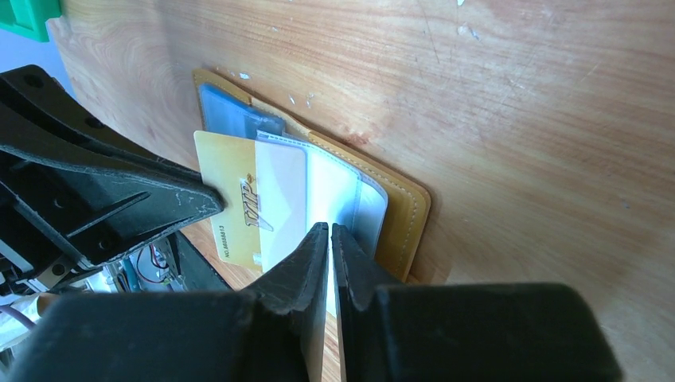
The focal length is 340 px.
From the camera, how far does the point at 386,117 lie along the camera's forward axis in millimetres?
117

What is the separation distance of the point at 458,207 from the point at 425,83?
0.132ft

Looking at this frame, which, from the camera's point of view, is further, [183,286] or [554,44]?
[183,286]

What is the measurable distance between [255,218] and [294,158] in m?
0.048

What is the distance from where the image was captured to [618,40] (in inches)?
2.67

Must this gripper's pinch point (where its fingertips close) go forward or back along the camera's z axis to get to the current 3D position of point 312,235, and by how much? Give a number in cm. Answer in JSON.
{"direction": "back", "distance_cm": 2.8}

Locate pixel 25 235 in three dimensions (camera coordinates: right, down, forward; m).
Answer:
(-0.156, 0.024, 0.171)

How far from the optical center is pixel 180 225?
0.585 feet

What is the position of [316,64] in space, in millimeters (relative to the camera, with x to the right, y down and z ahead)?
(-7, -48, 132)

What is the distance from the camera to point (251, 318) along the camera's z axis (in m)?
0.037

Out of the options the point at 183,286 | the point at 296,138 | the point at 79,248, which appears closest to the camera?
the point at 296,138

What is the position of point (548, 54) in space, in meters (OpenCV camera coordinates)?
(0.049, -0.031, 0.077)

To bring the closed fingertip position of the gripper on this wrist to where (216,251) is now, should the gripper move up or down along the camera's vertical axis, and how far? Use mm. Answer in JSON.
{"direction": "down", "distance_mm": 39}

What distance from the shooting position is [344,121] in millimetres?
132

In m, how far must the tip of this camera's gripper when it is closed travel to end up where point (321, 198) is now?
0.014

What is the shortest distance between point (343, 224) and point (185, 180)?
0.086 meters

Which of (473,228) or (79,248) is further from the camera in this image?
(79,248)

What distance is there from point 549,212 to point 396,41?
65mm

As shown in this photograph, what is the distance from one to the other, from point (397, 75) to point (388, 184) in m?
0.038

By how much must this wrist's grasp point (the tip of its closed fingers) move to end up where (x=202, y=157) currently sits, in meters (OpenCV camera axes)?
(-0.058, -0.033, 0.016)

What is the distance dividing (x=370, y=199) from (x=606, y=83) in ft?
0.254

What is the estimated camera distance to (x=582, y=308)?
0.107ft

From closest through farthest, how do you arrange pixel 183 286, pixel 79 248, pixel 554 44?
pixel 554 44, pixel 79 248, pixel 183 286

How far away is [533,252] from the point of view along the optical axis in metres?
0.097

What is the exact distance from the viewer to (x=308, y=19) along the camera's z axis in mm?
126

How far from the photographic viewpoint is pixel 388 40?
105 millimetres

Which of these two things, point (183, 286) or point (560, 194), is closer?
point (560, 194)
